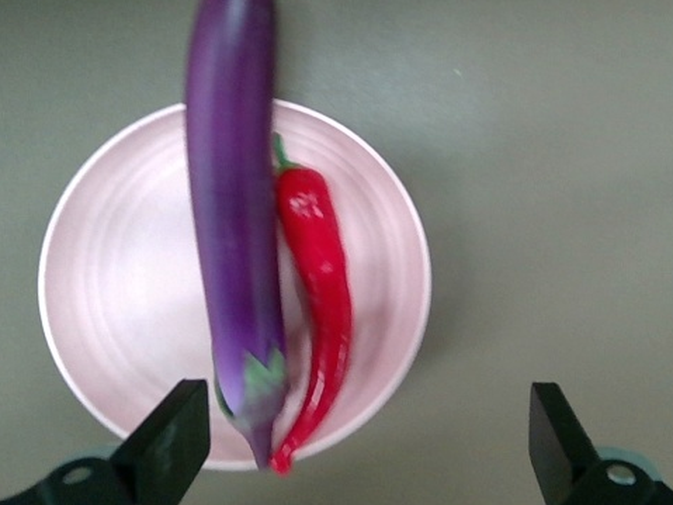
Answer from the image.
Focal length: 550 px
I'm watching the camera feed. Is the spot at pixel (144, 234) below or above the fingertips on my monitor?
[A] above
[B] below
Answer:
[A] above
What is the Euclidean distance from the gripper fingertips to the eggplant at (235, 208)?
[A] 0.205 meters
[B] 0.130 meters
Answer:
[B] 0.130 meters
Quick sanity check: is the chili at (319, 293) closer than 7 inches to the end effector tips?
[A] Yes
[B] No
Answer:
[A] Yes
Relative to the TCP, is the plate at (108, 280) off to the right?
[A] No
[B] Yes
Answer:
[A] No
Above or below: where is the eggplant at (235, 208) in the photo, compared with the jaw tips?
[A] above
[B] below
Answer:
[A] above
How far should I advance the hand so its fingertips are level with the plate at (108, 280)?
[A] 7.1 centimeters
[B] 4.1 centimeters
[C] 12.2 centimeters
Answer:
[C] 12.2 centimeters
